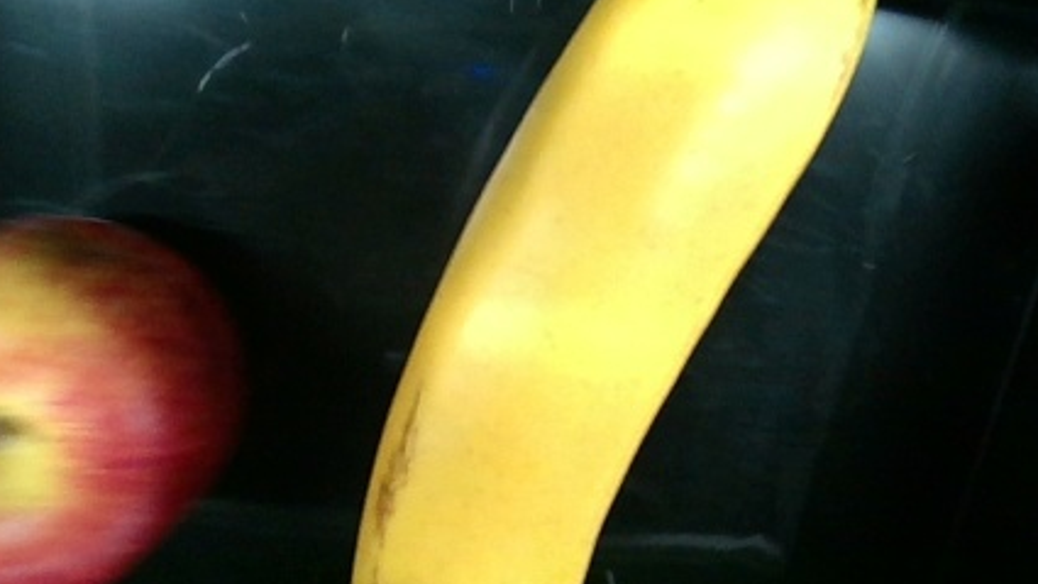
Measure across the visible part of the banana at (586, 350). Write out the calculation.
Physical size ≈ 3.4 cm
Endpoints: (437, 291), (673, 385)
Size in the image = √((673 − 437)² + (385 − 291)²) = 254 px
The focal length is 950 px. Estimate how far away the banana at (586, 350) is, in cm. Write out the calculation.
Distance from the camera = focal length × physical size / size in the image = 950 × 3.4 / 254 = 12.7 cm
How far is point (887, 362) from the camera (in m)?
0.238
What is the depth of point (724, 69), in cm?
11.5
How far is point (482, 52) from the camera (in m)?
0.214
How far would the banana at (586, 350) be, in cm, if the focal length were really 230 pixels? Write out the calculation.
Distance from the camera = focal length × physical size / size in the image = 230 × 3.4 / 254 = 3.1 cm
